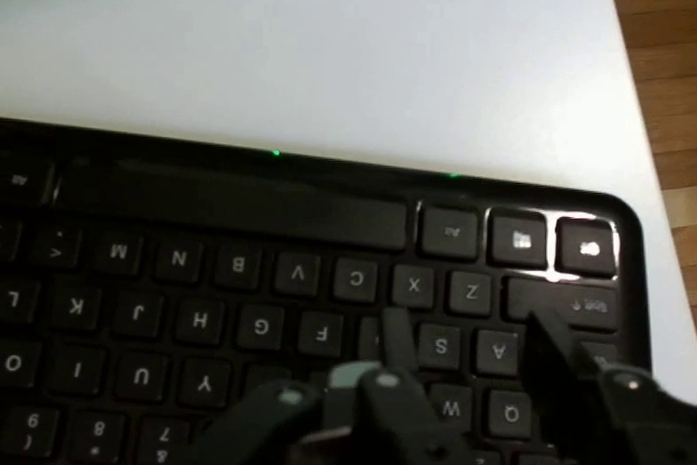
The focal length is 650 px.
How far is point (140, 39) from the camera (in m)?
0.24
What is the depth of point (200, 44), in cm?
24.2
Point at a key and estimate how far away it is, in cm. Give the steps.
Pixel: (499, 349)
Edge pixels: (495, 376), (498, 331)
Size in pixels = sqrt((498 - 495)**2 + (376 - 331)**2) = 45 px
Actual size ~ 1.4 cm
Depth = focal length * actual size / size in pixels = 650 * 1.4 / 45 = 20.2 cm
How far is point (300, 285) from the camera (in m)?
0.21
